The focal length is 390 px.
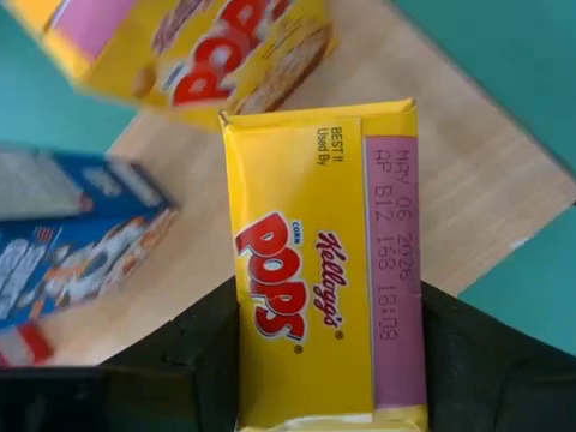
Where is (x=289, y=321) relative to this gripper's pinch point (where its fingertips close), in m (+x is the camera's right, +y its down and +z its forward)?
(-0.010, 0.001, -0.032)

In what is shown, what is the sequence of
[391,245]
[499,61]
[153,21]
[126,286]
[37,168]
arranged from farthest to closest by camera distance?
[126,286]
[499,61]
[37,168]
[153,21]
[391,245]

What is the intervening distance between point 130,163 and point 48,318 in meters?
0.127

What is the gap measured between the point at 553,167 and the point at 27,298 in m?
0.241

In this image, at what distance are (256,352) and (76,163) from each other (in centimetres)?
14.8

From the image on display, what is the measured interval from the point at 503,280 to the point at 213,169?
0.585 feet

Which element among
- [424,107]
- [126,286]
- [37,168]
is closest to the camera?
[37,168]

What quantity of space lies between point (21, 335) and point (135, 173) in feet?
0.445

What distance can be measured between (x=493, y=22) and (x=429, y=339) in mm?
205

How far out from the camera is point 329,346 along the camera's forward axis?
7.6 centimetres

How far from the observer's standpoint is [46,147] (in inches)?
11.99

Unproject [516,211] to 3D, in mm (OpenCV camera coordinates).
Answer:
(106, -2, 179)

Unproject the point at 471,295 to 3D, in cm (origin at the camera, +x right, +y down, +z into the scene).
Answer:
(10.7, 4.7, 22.7)

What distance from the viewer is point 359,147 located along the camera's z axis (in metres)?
0.075

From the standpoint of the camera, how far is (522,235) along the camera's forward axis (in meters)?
0.180

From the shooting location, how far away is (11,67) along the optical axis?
30.7 centimetres

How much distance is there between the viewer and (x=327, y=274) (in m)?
0.076

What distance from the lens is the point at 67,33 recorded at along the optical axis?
0.306ft

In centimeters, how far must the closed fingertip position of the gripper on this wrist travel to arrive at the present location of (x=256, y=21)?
9.1

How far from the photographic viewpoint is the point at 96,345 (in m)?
0.253

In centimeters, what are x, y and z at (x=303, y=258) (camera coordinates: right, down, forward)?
(0.3, 0.8, 7.7)

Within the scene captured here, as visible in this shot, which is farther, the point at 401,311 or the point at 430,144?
the point at 430,144

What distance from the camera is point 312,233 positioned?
76 mm

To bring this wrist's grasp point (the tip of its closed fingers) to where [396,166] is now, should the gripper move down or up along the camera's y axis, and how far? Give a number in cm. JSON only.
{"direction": "up", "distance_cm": 3.0}

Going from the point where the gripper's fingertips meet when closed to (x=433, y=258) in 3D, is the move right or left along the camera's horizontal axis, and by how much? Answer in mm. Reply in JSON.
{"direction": "right", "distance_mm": 62}

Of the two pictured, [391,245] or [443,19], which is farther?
[443,19]

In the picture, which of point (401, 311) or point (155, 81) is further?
point (155, 81)
